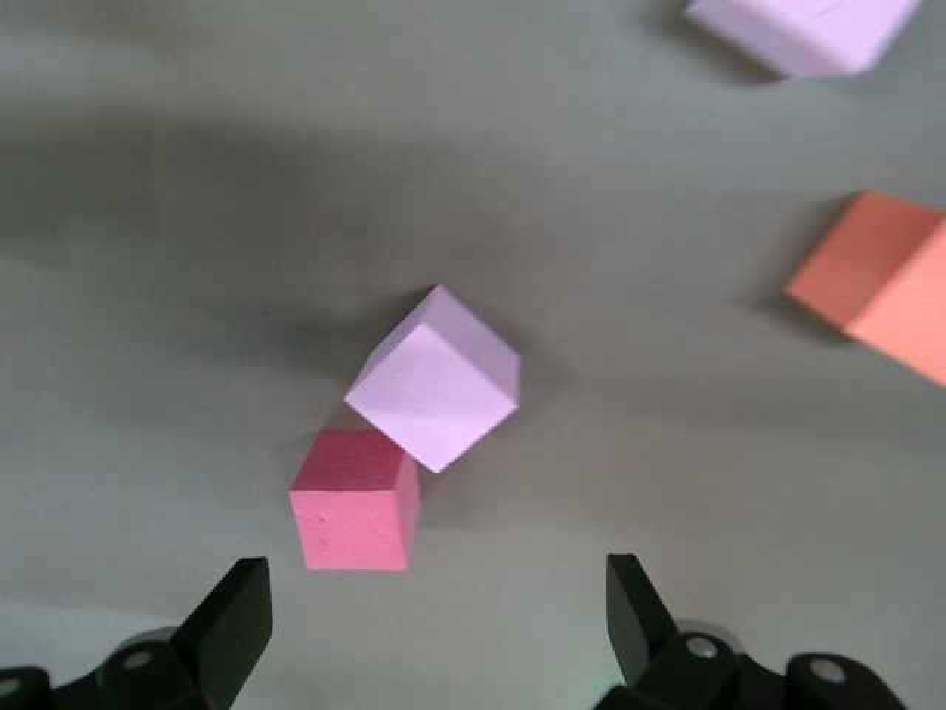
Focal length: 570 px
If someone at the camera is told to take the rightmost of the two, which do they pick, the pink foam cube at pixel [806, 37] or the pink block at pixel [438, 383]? the pink foam cube
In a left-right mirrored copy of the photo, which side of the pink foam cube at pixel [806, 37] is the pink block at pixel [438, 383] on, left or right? right
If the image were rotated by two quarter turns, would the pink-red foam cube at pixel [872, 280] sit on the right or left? left
